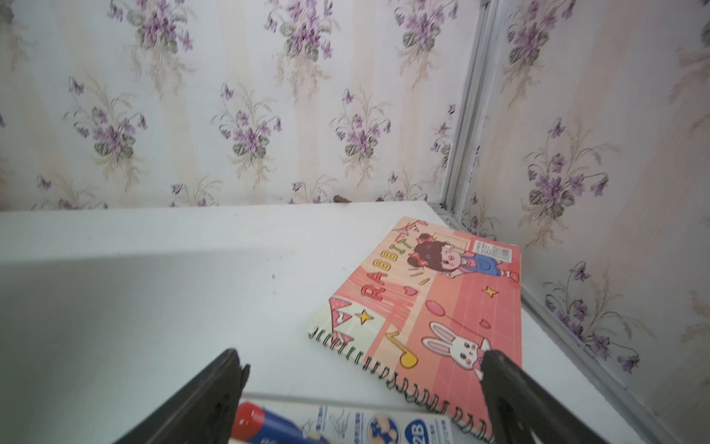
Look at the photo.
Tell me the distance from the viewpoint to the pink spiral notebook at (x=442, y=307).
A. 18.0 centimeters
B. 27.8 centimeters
B. 27.8 centimeters

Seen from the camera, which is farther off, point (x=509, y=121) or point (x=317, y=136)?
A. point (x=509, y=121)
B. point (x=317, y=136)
B. point (x=317, y=136)

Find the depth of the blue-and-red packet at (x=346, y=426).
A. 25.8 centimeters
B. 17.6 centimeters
B. 17.6 centimeters

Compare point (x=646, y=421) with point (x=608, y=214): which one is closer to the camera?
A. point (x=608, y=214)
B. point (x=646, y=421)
B. point (x=646, y=421)

